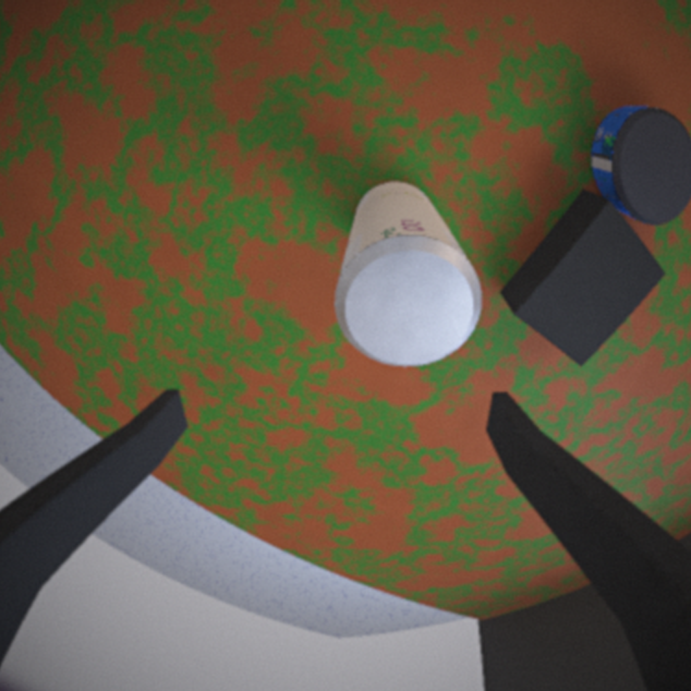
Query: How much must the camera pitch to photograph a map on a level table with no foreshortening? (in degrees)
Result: 34
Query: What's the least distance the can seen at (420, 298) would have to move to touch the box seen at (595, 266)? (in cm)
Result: 7.0
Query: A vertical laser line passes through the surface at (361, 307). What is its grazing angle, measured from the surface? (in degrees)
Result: 90
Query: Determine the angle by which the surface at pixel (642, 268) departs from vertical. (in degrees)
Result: 90
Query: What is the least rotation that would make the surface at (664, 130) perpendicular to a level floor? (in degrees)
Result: 90
